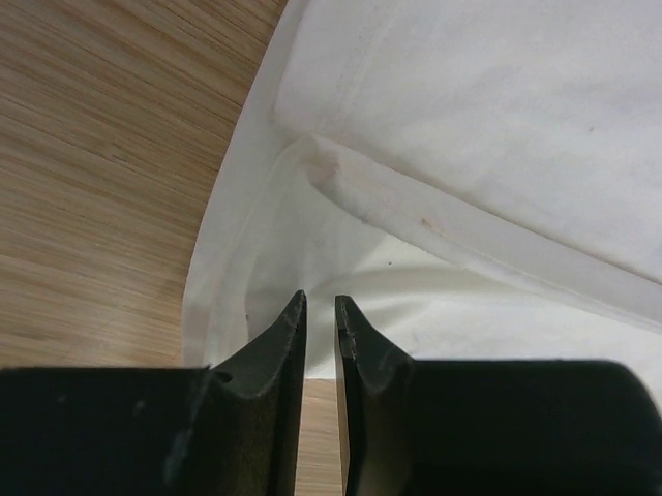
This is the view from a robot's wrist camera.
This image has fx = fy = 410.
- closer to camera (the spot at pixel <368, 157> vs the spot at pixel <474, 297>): spot at pixel <368, 157>
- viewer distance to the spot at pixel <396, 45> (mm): 109
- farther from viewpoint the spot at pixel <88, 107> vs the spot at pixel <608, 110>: spot at pixel <608, 110>
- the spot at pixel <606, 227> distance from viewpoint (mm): 164
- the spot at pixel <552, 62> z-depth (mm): 118
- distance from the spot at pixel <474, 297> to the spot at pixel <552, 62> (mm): 93
